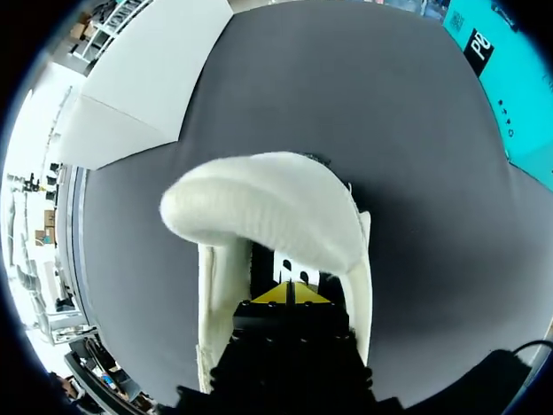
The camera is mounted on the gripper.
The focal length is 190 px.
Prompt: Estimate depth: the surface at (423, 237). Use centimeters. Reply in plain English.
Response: Roughly 11 cm.

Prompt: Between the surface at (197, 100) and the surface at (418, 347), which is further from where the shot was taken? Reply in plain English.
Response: The surface at (197, 100) is farther.

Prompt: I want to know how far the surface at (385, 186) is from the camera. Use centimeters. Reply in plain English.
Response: Estimated at 13 cm.

